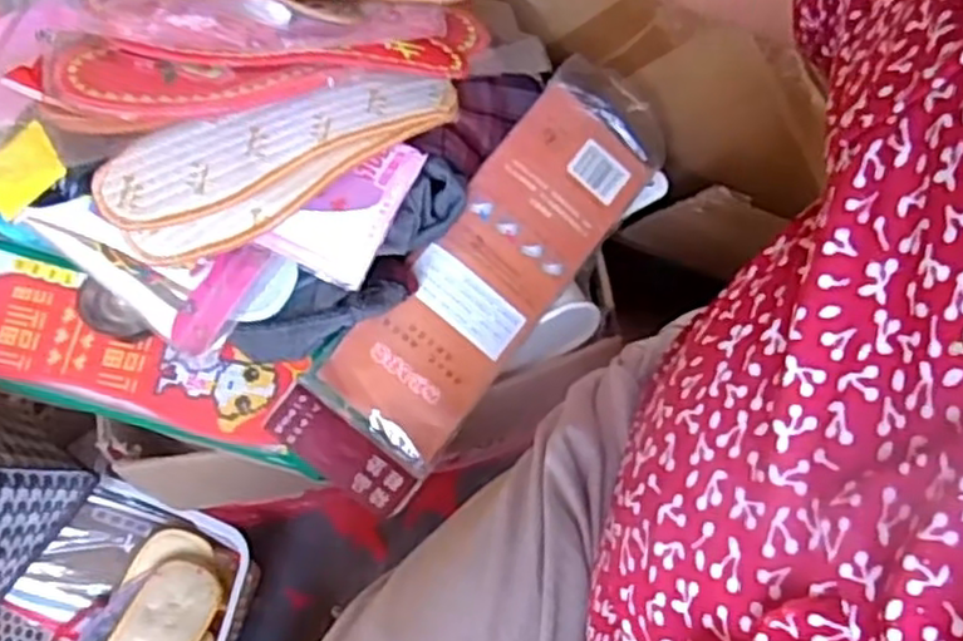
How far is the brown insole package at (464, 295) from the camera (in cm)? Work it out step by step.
Opposite edges: (629, 92), (362, 434)
Physical span ≈ 29.8 cm
Span in the image = √((629 - 362)² + (434 - 92)²) = 434 px
Focal length ≈ 860 px
Distance from the camera = focal length · physical span / span in the image = 860 · 29.8 / 434 = 59.1 cm
